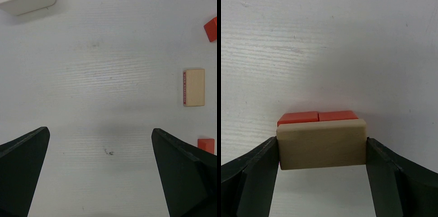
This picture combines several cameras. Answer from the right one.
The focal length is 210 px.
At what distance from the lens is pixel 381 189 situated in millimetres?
106

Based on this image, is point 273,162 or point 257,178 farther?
point 273,162

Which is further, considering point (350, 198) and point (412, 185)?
point (350, 198)

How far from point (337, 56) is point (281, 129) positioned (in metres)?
0.075

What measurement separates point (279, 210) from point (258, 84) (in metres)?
0.119

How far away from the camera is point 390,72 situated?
17.6cm

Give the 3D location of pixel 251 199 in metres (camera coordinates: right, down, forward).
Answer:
(-0.035, 0.041, 0.092)

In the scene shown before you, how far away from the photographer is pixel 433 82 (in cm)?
18.0

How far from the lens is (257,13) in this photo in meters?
0.161

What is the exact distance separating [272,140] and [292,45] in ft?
0.255

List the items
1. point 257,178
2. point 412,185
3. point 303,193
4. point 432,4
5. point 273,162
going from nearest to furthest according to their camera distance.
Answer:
point 412,185
point 257,178
point 273,162
point 432,4
point 303,193

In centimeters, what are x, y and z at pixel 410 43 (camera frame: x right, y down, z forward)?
(6.5, -5.2, 17.3)

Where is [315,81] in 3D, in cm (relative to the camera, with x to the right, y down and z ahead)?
(-1.2, -2.2, 17.4)

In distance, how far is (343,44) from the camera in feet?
0.556

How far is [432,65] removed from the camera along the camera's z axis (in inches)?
6.97

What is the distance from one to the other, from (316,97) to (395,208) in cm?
11.0

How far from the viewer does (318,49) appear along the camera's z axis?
0.555ft

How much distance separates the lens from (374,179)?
12.1 cm

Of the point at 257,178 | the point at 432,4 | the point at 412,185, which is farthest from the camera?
the point at 432,4

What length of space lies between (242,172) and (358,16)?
14.0 centimetres

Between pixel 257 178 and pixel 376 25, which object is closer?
pixel 257 178

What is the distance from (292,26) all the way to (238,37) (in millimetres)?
44

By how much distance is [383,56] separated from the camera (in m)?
0.173
